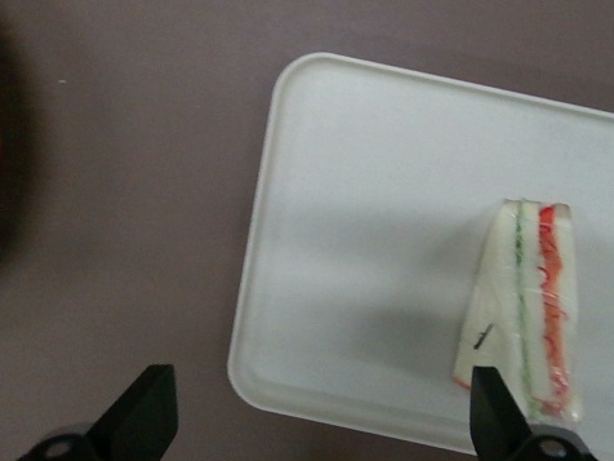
- the tray at pixel (373, 244) sideways correction (meters; use signs: + is left): -0.020
- the sandwich at pixel (528, 295) sideways distance from gripper (meters; count left as positive): -0.109
- end effector to the tray at pixel (373, 244) axial (meters): 0.199
